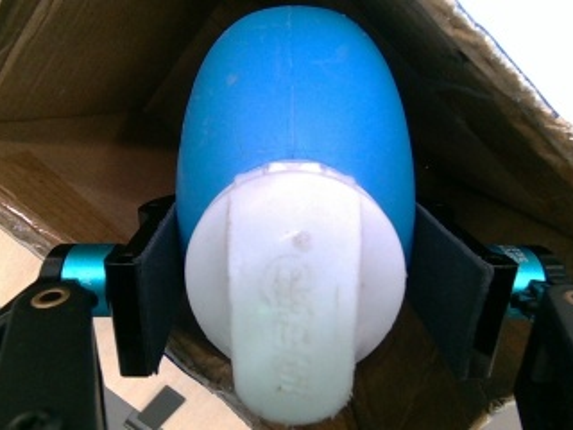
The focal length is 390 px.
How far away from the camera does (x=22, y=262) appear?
0.262 meters

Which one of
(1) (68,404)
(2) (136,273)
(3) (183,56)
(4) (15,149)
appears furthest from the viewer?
(3) (183,56)

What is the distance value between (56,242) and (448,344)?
0.278 ft

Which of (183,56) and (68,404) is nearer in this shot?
(68,404)

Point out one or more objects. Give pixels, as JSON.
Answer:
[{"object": "blue egg-shaped bottle", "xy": [294, 135]}]

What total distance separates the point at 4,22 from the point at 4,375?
0.219ft

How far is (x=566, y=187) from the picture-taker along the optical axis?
0.295 feet

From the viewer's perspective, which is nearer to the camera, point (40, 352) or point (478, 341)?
point (40, 352)

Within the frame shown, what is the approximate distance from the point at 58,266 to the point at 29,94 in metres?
0.060

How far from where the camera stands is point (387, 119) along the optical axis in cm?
8.2

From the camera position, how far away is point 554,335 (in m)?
0.064

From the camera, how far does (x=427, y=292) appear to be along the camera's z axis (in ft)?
0.299

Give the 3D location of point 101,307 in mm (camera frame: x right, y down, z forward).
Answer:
(-36, 18, 73)

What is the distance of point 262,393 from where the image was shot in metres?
0.062

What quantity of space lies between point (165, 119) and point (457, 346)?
0.198 meters

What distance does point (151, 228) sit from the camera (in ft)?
0.269

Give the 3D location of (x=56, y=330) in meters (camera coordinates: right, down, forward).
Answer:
(-0.036, 0.018, 0.057)

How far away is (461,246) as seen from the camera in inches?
3.11
